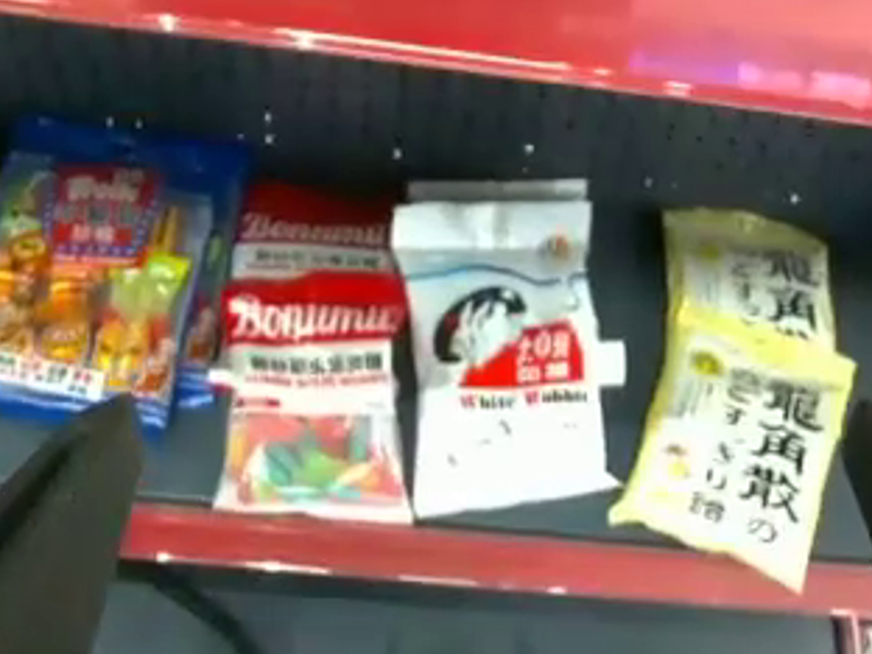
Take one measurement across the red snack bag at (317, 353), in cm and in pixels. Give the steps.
Real size: about 11.1 cm
Endpoints: (221, 355), (389, 352)
Size in pixels = sqrt((389 - 221)^2 + (355 - 352)^2) = 168 px
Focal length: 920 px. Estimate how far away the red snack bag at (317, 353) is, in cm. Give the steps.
Distance = focal length * real size / size in pixels = 920 * 11.1 / 168 = 60.8 cm
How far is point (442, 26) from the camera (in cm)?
24.2
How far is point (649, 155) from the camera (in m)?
0.687
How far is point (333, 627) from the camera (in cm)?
97.5
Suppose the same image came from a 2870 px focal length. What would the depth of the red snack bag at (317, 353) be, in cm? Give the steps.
Distance = focal length * real size / size in pixels = 2870 * 11.1 / 168 = 189.6 cm
